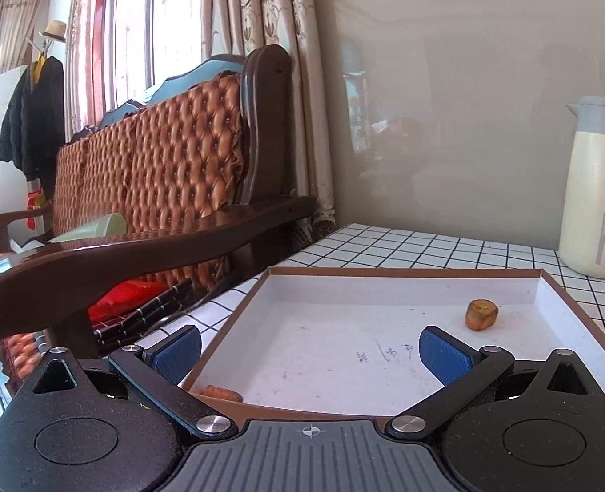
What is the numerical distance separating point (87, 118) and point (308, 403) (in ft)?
6.009

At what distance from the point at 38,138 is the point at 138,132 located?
1.295m

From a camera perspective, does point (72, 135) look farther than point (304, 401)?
Yes

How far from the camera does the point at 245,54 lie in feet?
2.206

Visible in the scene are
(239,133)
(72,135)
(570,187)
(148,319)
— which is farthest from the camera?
(72,135)

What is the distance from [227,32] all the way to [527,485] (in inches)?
34.39

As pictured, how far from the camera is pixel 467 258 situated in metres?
0.475

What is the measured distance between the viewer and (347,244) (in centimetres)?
57.6

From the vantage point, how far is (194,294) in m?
0.652

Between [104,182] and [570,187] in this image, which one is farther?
[104,182]

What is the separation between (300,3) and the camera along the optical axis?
57.8 cm

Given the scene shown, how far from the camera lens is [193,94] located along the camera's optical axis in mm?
679

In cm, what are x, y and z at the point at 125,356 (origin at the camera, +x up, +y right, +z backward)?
(-3.3, -5.3, -8.6)

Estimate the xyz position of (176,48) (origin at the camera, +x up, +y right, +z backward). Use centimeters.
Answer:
(79.9, -51.4, -110.5)

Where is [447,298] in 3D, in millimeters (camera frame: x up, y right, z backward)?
(-57, 159, -338)

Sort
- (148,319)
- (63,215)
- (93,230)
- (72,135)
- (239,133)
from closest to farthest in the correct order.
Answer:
(148,319)
(239,133)
(93,230)
(63,215)
(72,135)

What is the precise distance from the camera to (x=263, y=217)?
56.2 centimetres

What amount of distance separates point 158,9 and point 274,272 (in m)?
1.439

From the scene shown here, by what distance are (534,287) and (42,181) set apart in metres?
2.295

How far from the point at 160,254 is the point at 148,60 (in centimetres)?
122.8

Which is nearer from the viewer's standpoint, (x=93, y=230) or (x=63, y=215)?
(x=93, y=230)

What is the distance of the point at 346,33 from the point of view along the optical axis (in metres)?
0.603

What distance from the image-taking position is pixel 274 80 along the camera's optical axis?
0.610 m
